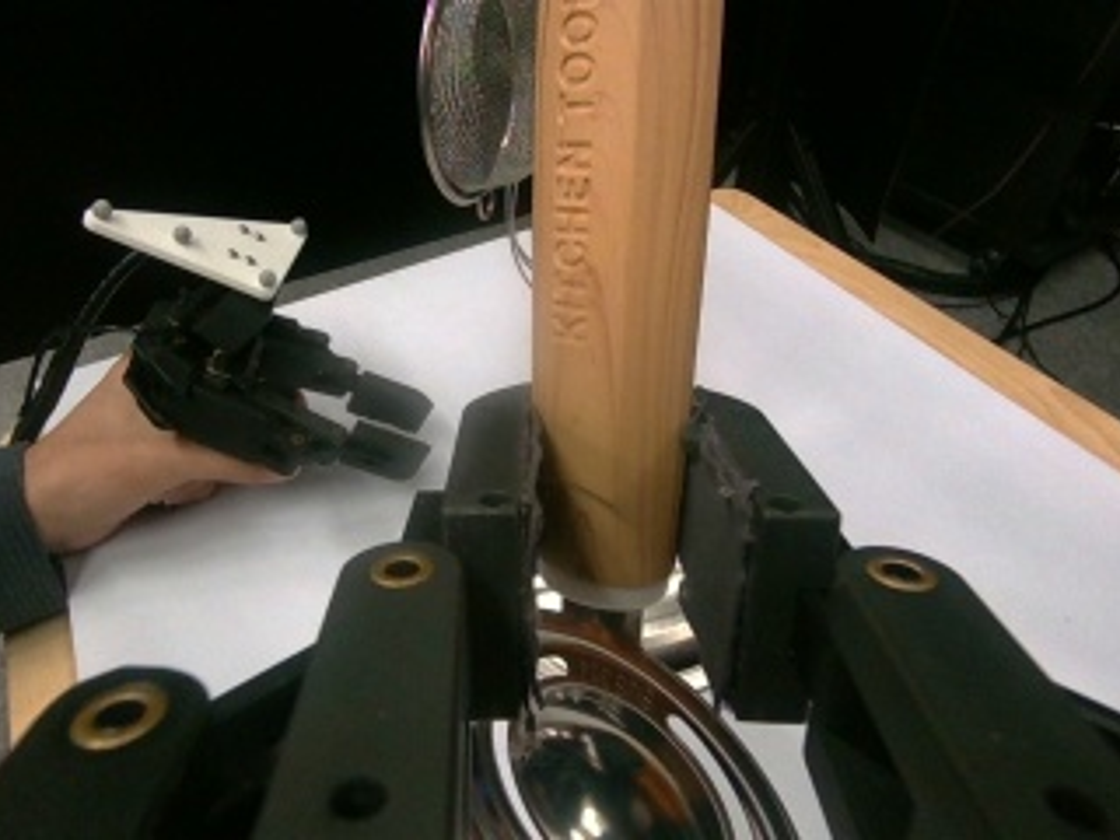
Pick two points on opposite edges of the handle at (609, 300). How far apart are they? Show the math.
True size ≈ 2.0 cm
Endpoints: (533, 299), (698, 303)
Size in pixels = √((698 − 533)² + (303 − 299)²) = 165 px
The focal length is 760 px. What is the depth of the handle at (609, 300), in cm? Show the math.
Distance = focal length × true size / size in pixels = 760 × 2.0 / 165 = 9.2 cm
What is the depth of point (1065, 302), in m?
1.56
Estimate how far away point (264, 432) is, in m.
0.33
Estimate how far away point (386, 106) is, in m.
1.28
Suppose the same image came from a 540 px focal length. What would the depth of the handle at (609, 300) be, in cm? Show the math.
Distance = focal length × true size / size in pixels = 540 × 2.0 / 165 = 6.5 cm
